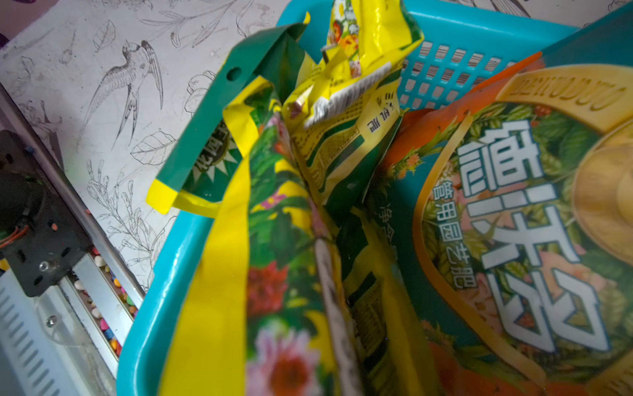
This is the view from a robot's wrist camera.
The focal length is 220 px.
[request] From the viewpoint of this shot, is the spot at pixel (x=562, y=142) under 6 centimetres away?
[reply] nope
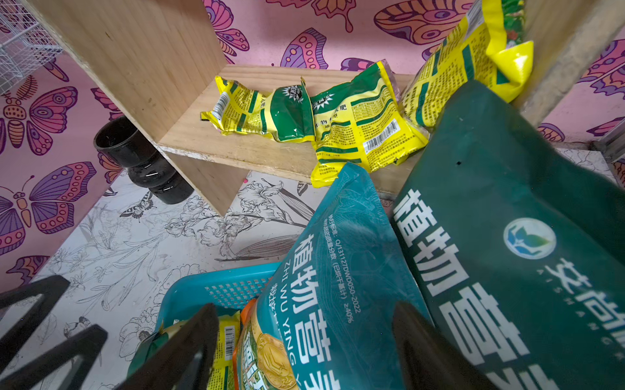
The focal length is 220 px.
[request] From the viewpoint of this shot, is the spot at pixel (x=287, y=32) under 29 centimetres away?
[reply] nope
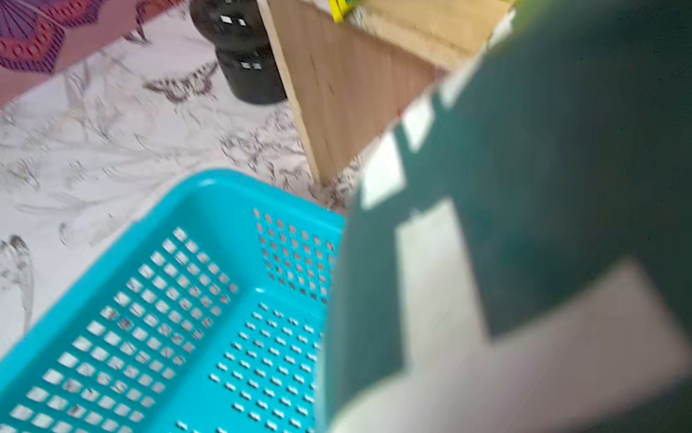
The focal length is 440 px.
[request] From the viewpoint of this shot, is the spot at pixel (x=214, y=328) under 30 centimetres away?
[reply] nope
